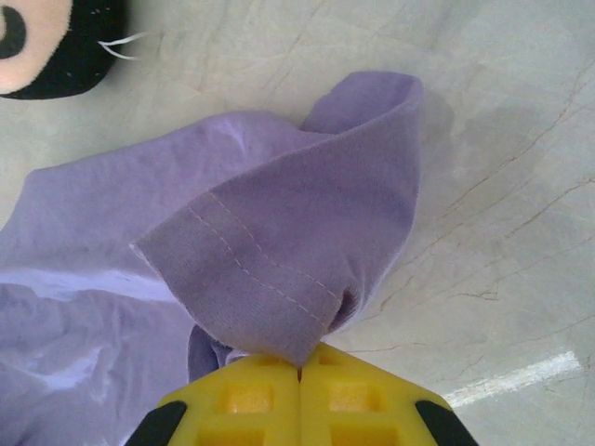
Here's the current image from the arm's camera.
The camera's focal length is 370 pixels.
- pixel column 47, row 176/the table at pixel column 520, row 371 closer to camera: the table at pixel column 520, row 371
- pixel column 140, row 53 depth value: 24.6 centimetres
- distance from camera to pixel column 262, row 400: 7.1 centimetres
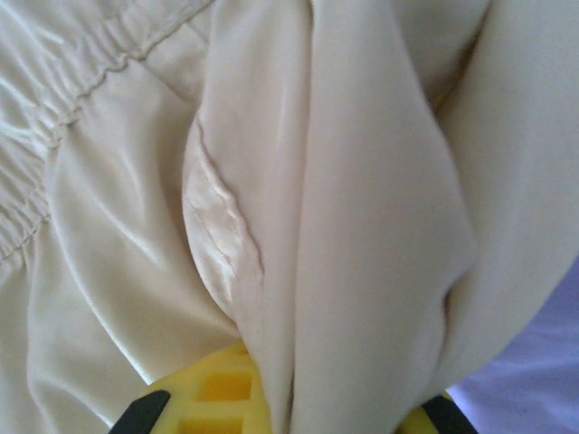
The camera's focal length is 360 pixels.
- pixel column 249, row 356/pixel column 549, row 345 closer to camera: pixel column 249, row 356
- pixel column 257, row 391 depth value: 6.6 centimetres
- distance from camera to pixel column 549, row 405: 21.1 centimetres
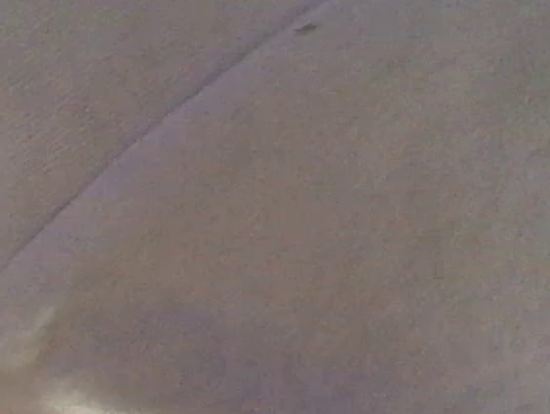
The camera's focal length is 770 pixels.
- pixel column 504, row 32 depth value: 8.5 centimetres
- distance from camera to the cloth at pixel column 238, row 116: 8.6 centimetres
